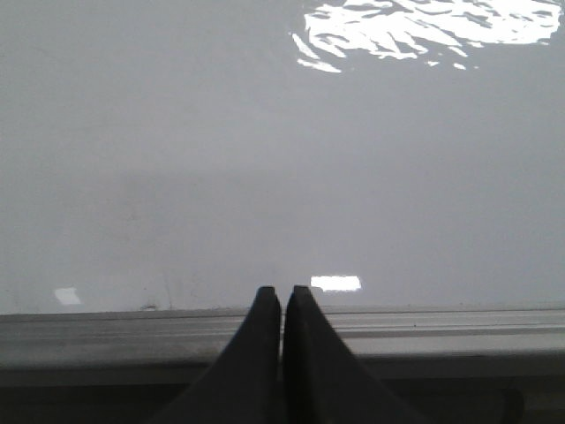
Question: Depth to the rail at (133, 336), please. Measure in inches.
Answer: roughly 6.3 inches

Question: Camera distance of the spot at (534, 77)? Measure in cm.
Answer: roughly 18.4 centimeters

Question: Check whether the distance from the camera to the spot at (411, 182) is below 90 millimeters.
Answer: no

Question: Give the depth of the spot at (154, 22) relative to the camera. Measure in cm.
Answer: roughly 18.7 centimeters

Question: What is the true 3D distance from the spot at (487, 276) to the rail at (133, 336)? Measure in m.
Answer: roughly 0.137 meters

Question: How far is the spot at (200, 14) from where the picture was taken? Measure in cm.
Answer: roughly 18.7 centimeters

